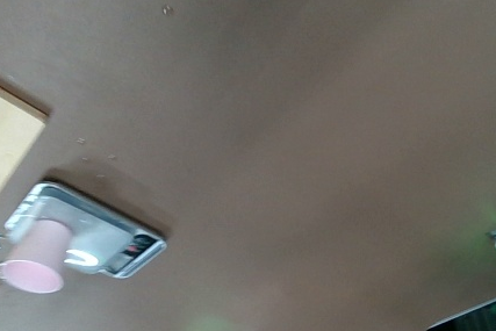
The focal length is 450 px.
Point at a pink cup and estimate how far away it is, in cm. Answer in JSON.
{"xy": [33, 267], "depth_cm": 58.1}
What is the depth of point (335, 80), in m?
0.508
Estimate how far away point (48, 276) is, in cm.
59.8
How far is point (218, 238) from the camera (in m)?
0.736
